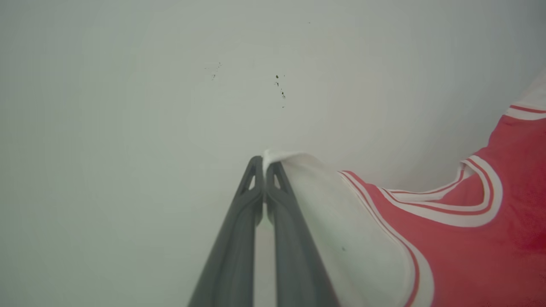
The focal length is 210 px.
Input: In this image, is the spot at pixel 119,63 over 20 inches away from the camera?
Output: No
Input: How far is the spot at pixel 146,14 from me, looking through this camera?
Output: 13.1 inches
Input: Estimate the real-world distance between the spot at pixel 119,63 and the spot at pixel 146,14.
Output: 3.9 inches
